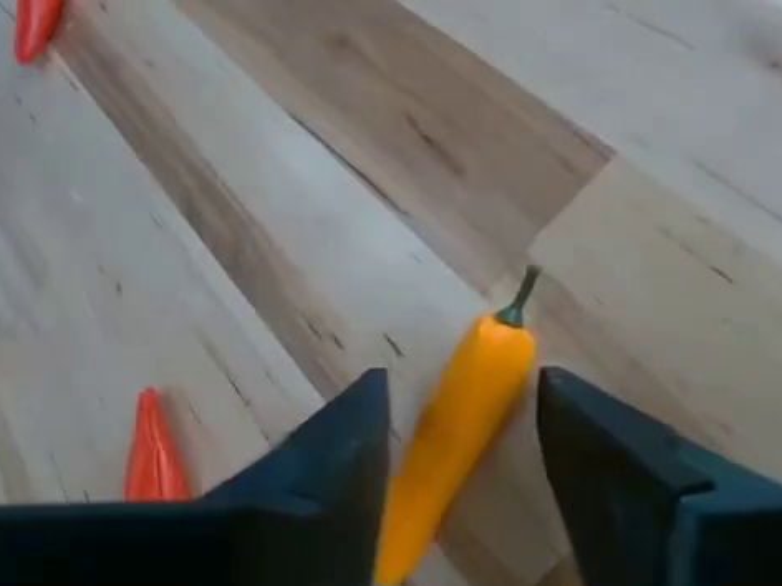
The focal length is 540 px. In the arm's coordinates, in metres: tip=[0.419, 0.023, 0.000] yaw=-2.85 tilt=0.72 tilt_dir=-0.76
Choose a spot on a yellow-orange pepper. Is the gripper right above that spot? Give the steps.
Yellow-orange pepper: pixel (456, 422)
Spot straight below the gripper: (477, 389)
Error right in the picture ≈ -0.003 m
Error up in the picture ≈ -0.006 m
Picture right, in the arm's axes = (cos(yaw), sin(yaw)) = (cos(-2.85), sin(-2.85)) = (-0.958, -0.287)
Picture up, in the arm's axes = (-sin(yaw), cos(yaw)) = (0.287, -0.958)
Move = error right × picture right + error up × picture up = -0.003 × (-0.958, -0.287) + (-0.006) × (0.287, -0.958) = (0.001, 0.007) m
New position = tip + move = (0.419, 0.023) + (0.001, 0.007) = (0.420, 0.030) m
Length of the move = √(0.001² + 0.007²) = 0.007 m
Lined up (within 0.02 m)? 0.007 < 0.02, so yes
